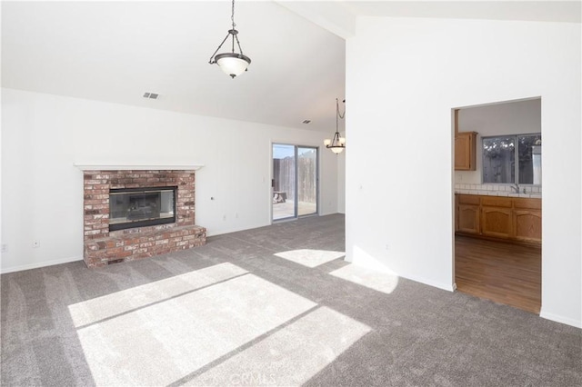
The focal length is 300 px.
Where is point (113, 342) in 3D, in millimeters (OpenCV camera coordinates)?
(-1435, 1208, 2428)

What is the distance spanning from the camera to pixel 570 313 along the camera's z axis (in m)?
2.71

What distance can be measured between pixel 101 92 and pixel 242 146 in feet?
9.64

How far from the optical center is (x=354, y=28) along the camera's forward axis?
165 inches

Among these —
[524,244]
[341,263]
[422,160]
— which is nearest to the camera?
[422,160]

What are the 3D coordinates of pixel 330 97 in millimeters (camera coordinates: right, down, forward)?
(875, -2122, 6652)

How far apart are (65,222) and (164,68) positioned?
2758mm

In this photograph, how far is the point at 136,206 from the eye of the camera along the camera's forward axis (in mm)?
5336

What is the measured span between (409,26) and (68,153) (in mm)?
5113

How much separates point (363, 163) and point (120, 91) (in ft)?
12.7

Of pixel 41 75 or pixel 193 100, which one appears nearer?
pixel 41 75

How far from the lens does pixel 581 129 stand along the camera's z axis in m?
2.58

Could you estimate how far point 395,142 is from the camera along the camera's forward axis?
3.90 meters

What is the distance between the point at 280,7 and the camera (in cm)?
381

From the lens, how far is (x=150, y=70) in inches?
172

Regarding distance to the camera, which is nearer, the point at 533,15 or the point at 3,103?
the point at 533,15

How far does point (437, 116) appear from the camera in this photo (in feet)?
11.5

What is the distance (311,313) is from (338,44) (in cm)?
410

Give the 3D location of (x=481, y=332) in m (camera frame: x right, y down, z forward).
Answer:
(1.63, 1.19, 2.57)

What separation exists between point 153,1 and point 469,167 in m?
6.01

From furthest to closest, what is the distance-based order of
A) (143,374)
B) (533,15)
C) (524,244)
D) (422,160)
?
1. (524,244)
2. (422,160)
3. (533,15)
4. (143,374)

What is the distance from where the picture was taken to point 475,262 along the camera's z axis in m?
4.49

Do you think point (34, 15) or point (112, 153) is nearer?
point (34, 15)
